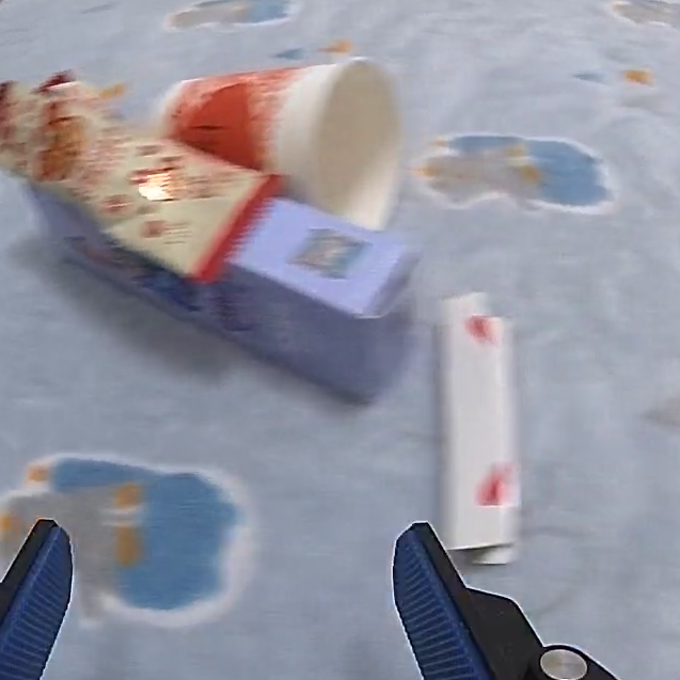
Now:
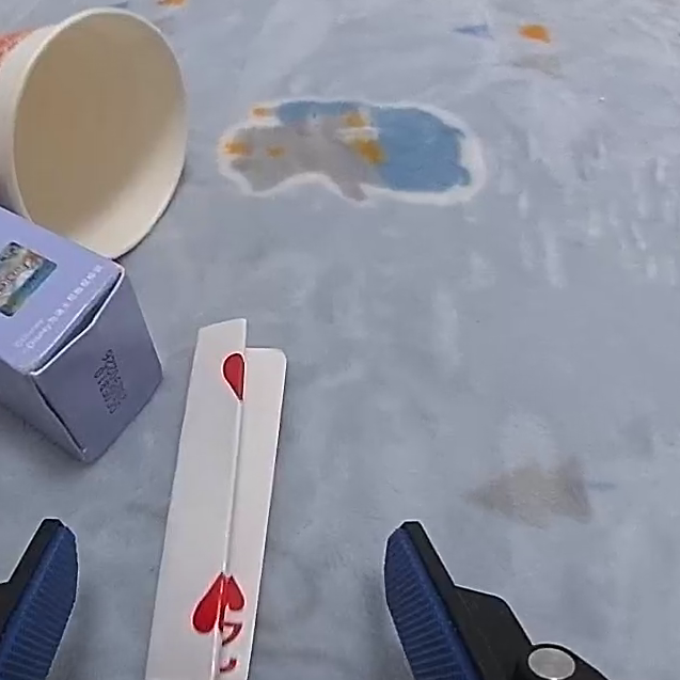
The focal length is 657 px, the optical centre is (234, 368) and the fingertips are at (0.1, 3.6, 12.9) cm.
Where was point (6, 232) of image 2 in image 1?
[307, 220]
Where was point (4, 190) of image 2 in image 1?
[303, 189]
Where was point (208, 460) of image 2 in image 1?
[472, 391]
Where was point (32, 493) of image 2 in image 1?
[319, 430]
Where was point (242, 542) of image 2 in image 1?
[502, 447]
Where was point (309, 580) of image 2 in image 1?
[544, 478]
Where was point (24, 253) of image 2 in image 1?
[329, 236]
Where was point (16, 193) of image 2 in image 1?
[316, 191]
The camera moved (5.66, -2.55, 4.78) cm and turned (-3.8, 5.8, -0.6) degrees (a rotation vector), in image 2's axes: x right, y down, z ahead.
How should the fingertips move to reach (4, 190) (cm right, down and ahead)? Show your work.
In image 1: (303, 189)
Lens distortion: too large to triangulate
Depth by eye ≈ 14.9 cm
Right of the camera ≈ -5.6 cm
Down from the camera ≈ -4.3 cm
From the fingertips = (right, down, depth) - fingertips = (-5.6, -4.3, 14.9) - (0.1, 3.6, 12.9) = (-5.7, -7.9, 2.0) cm
Between the fingers? no
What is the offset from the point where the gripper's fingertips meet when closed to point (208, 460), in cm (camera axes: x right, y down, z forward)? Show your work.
In image 1: (472, 391)
Lens distortion: too large to triangulate
Depth by eye ≈ 14.3 cm
Right of the camera = (x - centre x) · depth / focal length = (208 - 234) · 14.3 / 657 = -0.6 cm
Down from the camera = (y - centre y) · depth / focal length = (460 - 368) · 14.3 / 657 = 2.0 cm
From the fingertips = (right, down, depth) - fingertips = (-0.6, 2.0, 14.3) - (0.1, 3.6, 12.9) = (-0.7, -1.6, 1.4) cm
Between the fingers? no
